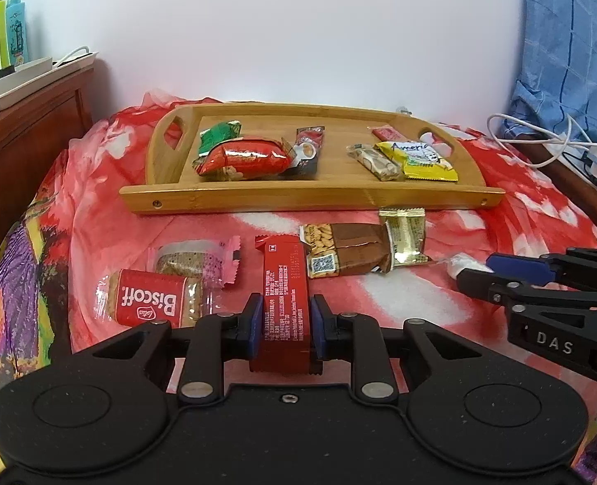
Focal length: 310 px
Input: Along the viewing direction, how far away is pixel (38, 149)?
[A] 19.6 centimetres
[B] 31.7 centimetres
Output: [B]
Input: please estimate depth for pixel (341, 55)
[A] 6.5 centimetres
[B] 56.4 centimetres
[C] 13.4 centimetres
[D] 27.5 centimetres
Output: [B]
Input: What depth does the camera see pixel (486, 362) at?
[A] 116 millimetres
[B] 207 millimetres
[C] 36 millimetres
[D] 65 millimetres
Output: [D]
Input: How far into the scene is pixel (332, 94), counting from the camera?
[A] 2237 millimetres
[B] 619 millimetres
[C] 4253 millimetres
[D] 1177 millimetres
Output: [B]
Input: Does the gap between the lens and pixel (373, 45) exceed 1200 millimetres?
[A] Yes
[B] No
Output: [B]
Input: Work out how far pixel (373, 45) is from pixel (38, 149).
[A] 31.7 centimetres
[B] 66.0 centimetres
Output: [B]
